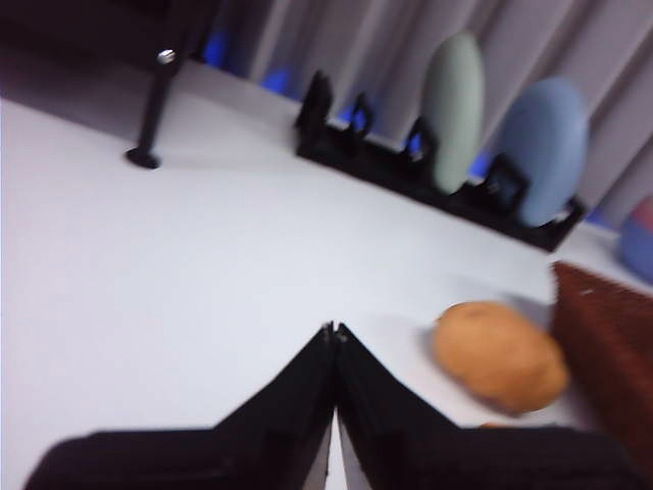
gripper lateral delta to the black rack leg = left 16.3 centimeters
vertical error from the gripper axis to the black rack leg, wrist view = up 0.6 centimeters
forward end effector travel left to the black rack leg = 27.6 centimeters
